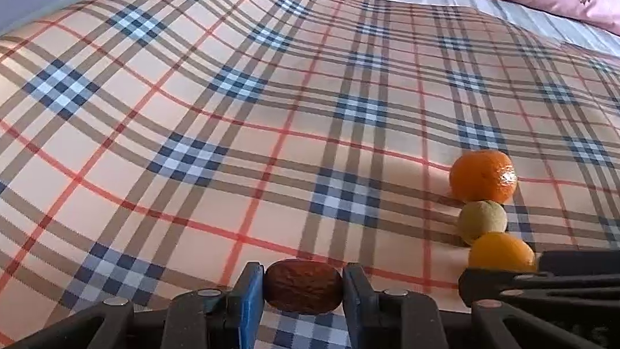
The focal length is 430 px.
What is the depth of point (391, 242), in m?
0.23
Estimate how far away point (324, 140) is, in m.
0.29
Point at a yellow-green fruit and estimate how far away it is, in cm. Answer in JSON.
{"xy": [482, 217], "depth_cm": 22.2}
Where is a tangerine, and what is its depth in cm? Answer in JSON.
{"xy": [482, 175], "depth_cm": 23.8}
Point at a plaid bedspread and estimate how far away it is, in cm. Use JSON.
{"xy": [186, 125], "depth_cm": 28.3}
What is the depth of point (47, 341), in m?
0.07
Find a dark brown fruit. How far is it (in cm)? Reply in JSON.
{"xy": [308, 287], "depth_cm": 14.0}
